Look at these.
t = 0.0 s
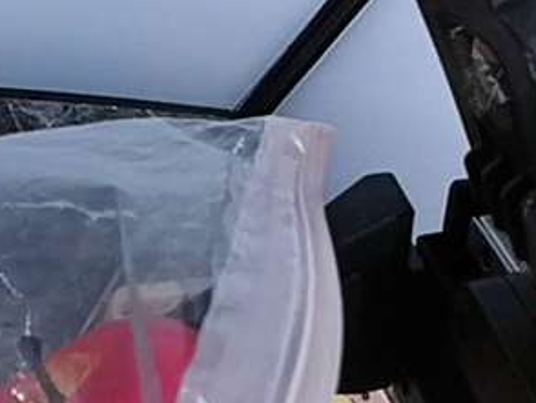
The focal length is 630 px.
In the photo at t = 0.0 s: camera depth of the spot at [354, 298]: 156 mm.
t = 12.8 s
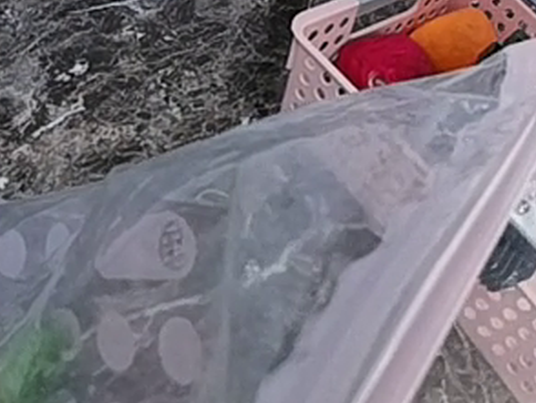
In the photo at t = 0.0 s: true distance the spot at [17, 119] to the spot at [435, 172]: 456 mm.
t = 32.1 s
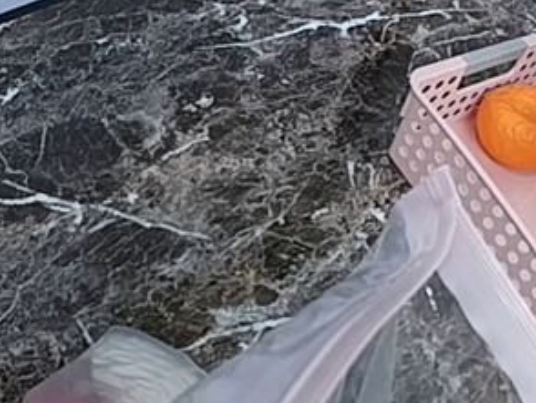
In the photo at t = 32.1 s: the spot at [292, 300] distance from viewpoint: 420 mm.
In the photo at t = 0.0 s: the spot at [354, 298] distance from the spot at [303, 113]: 685 mm.
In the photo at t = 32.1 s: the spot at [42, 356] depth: 365 mm.
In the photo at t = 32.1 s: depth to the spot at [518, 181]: 509 mm.
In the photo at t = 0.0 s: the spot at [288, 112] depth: 842 mm.
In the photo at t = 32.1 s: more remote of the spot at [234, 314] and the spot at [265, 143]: The spot at [265, 143].
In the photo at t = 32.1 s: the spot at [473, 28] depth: 627 mm.
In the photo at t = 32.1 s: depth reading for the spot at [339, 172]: 486 mm.
